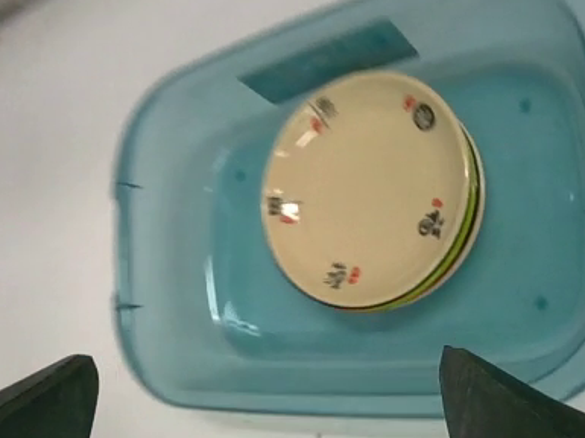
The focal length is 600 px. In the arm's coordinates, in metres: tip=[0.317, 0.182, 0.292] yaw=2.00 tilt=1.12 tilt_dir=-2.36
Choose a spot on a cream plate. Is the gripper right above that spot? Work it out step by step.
Cream plate: pixel (371, 169)
Going straight down, the gripper lands at: (536, 365)
Offset right in the image ≈ -0.085 m
Offset up in the image ≈ 0.128 m
Image right, in the arm's axes = (cos(yaw), sin(yaw)) = (cos(2.00), sin(2.00)) = (-0.416, 0.909)
Image up, in the arm's axes = (-sin(yaw), cos(yaw)) = (-0.909, -0.416)
Move = offset right · image right + offset up · image up = -0.085 · (-0.416, 0.909) + 0.128 · (-0.909, -0.416) = (-0.081, -0.131) m
Target = tip + move = (0.317, 0.182) + (-0.081, -0.131) = (0.236, 0.051) m
Length of the move = √((-0.081)² + (-0.131)²) = 0.154 m
Lined up (within 0.02 m)? 0.154 ≥ 0.02, so no
